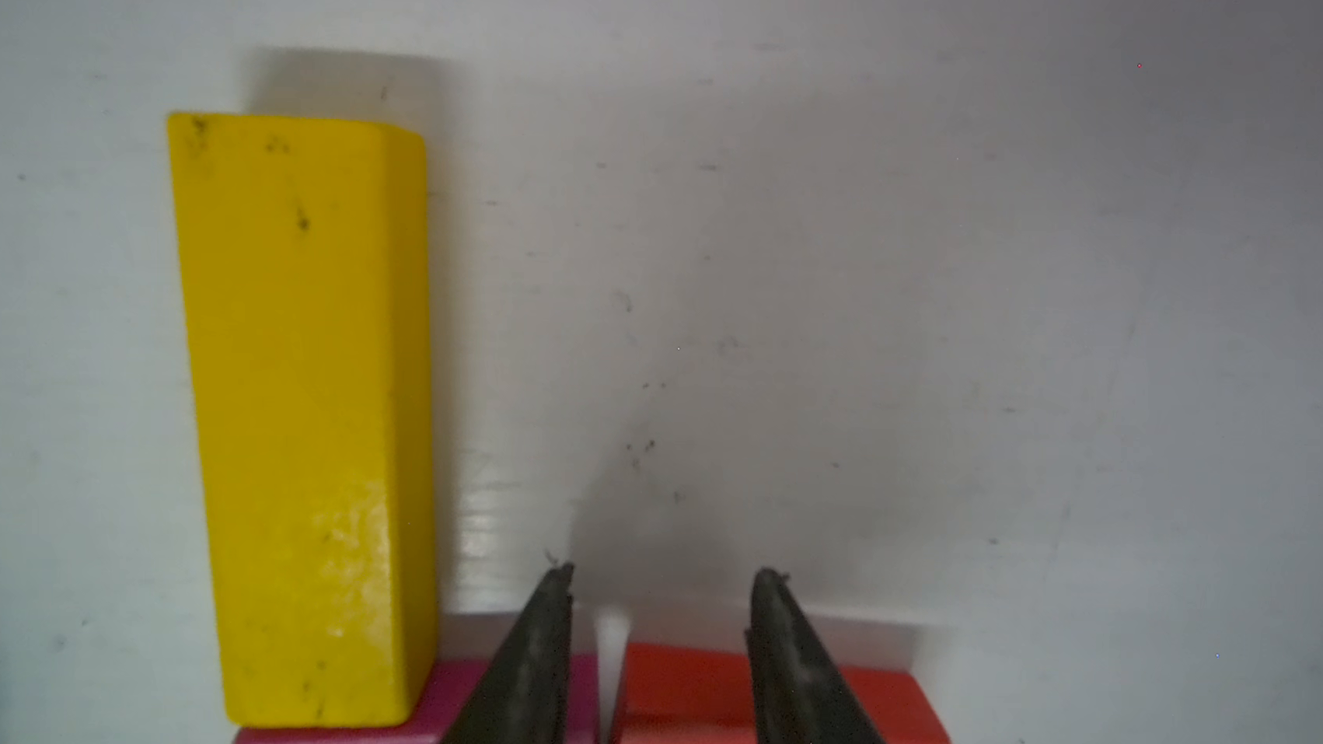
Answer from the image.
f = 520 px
Query: I'm curious how long the yellow block is. Measure in inches. Number only.
Result: 3.6
Query: In this picture, how far from the camera is the yellow block? Measure in inches. Number only.
Result: 2.8
